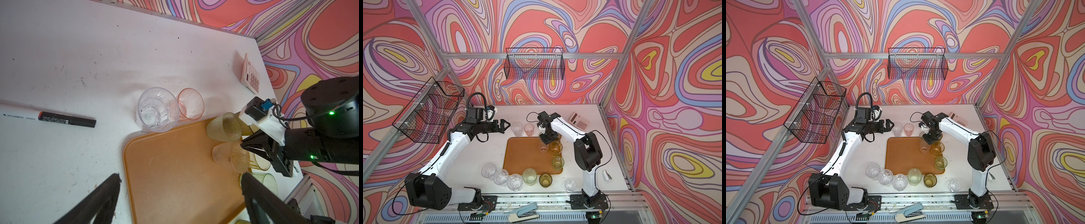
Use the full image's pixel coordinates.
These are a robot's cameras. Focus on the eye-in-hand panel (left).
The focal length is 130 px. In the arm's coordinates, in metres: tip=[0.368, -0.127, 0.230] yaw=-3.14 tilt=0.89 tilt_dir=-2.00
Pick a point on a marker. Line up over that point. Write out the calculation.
Marker: at (58, 118)
Where the gripper would land: (133, 164)
Gap right in the image ≈ -0.138 m
Gap up in the image ≈ 0.077 m
Image right, in the arm's axes = (cos(yaw), sin(yaw)) = (cos(-3.14), sin(-3.14)) = (-1.000, -0.002)
Image up, in the arm's axes = (-sin(yaw), cos(yaw)) = (0.002, -1.000)
Move = gap right × image right + gap up × image up = -0.138 × (-1.000, -0.002) + 0.077 × (0.002, -1.000) = (0.138, -0.077) m
New position = tip + move = (0.368, -0.127) + (0.138, -0.077) = (0.506, -0.204) m
Distance to move = √(0.138² + (-0.077)²) = 0.158 m
Lined up already (within 0.02 m)? 0.158 ≥ 0.02, so no
